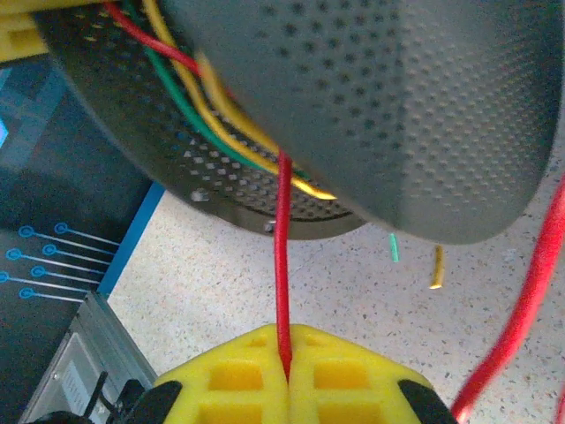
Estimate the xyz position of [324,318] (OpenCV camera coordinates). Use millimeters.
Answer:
(37, 93, 312)

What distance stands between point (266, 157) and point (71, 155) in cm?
49.3

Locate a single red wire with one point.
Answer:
[282, 255]

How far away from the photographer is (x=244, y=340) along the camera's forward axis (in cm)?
8.0

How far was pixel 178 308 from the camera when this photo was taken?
43.1cm

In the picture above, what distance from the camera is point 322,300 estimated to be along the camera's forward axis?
319 mm

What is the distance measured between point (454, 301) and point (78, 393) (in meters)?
0.53

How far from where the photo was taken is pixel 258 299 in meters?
0.36

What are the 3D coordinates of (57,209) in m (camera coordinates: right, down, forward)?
(-0.335, -0.009, 0.508)

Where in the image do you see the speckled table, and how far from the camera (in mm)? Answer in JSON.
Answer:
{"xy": [353, 291], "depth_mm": 304}

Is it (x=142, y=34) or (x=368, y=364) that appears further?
(x=142, y=34)

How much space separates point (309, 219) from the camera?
13.5 centimetres

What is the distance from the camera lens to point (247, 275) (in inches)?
15.08

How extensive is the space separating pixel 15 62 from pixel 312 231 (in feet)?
0.36

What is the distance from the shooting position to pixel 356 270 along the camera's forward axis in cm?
30.9

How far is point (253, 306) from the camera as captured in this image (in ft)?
1.19

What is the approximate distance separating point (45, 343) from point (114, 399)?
21.2 cm

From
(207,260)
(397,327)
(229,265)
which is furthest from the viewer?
(207,260)

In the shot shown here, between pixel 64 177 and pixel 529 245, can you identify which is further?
pixel 64 177
